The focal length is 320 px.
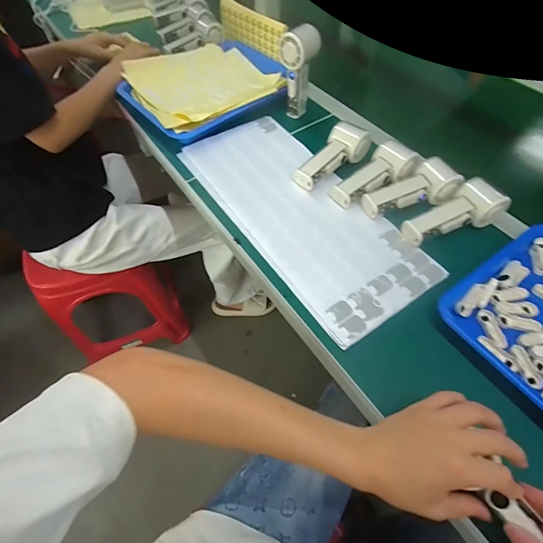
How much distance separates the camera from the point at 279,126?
2.144 ft

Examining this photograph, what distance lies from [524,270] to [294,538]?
47.5cm

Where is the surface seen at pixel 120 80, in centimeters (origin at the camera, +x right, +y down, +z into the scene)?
(-31.8, -40.3, 68.2)

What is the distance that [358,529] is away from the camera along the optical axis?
0.804 metres

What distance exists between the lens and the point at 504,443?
267 mm

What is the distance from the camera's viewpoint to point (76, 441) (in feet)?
0.693

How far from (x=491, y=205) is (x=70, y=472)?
562 millimetres

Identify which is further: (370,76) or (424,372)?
(370,76)

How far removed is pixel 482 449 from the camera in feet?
0.872

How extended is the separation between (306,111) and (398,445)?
630mm

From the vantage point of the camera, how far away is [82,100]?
61.2cm

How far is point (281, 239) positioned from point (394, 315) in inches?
7.70

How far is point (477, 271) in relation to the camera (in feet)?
1.455

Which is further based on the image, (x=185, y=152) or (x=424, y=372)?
(x=185, y=152)

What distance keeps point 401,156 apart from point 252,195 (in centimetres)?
25.1

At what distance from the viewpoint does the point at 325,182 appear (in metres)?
0.556

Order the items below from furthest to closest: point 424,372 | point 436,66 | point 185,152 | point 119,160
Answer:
point 436,66 → point 119,160 → point 185,152 → point 424,372

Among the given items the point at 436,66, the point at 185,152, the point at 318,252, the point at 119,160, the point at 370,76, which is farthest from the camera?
the point at 370,76

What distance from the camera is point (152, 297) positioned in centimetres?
98.9

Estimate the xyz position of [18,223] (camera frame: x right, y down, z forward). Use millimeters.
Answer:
(-554, -105, 708)

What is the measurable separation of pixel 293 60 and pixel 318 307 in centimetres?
44.2

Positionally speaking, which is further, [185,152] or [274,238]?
[185,152]

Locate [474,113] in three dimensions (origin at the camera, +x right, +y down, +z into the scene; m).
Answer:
(0.660, -0.512, 1.050)
